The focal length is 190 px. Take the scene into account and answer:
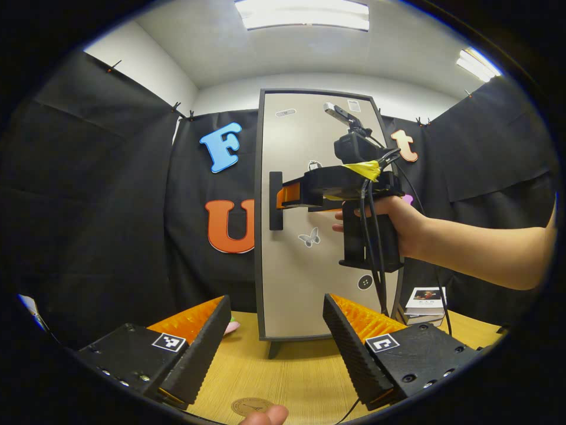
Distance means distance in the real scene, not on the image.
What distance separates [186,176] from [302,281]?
839mm

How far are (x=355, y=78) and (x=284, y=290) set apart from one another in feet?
6.39

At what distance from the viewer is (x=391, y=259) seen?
0.21 meters

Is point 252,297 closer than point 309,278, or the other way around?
point 309,278

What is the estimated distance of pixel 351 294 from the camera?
1.304 feet

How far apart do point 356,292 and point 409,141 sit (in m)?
1.05

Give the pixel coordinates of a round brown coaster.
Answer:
[252, 406]

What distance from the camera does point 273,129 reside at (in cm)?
45.0

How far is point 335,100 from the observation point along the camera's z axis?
1.546 feet

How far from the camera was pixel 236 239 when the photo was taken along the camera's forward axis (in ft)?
2.80

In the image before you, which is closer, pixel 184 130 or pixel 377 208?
pixel 377 208

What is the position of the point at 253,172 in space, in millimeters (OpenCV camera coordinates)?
(-147, -223, 904)

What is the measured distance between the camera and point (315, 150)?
0.44m

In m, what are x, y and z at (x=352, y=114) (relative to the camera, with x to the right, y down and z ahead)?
(0.206, -0.328, 0.462)

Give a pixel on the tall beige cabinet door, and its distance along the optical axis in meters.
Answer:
(314, 259), 0.410 meters

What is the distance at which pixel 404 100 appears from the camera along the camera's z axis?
1.10 meters

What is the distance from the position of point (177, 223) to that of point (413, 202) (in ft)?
4.11

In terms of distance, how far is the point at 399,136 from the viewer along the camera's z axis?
0.90 meters

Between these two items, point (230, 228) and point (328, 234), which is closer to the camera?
point (328, 234)
